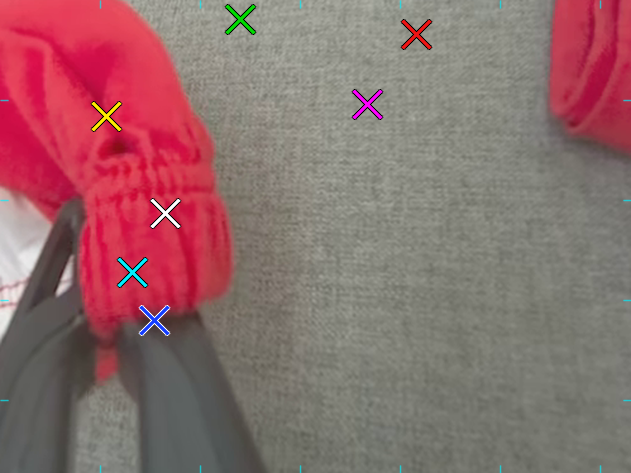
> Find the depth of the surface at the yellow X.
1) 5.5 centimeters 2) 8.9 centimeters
2
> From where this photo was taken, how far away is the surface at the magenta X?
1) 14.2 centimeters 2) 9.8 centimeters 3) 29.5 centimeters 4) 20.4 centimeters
1
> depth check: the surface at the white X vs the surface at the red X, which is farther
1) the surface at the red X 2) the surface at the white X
1
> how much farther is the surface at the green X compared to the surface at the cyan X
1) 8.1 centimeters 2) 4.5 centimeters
1
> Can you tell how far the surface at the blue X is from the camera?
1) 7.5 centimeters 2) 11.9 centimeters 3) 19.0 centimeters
1
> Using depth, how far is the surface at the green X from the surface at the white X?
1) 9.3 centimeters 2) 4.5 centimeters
1
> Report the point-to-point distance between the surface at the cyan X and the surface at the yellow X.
2.8 centimeters
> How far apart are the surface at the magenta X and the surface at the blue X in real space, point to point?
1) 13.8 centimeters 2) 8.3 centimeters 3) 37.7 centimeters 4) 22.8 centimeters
2
